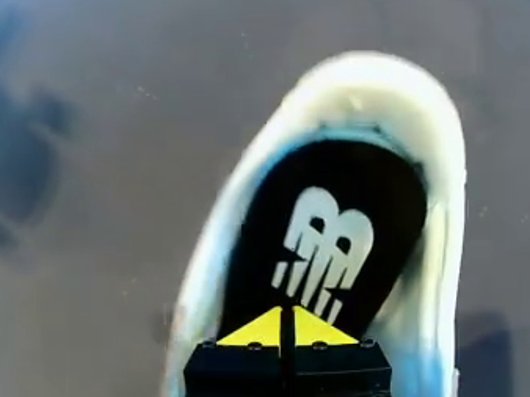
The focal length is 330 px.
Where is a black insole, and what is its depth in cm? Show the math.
Location: (331, 229)
Edges: (245, 222), (398, 273)
Apparent span = √((398 - 245)² + (273 - 222)²) = 161 px
True span ≈ 5.2 cm
Distance = focal length × true span / apparent span = 330 × 5.2 / 161 = 10.7 cm
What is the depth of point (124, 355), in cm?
16.6
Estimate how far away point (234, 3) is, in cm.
22.5
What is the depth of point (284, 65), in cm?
21.0
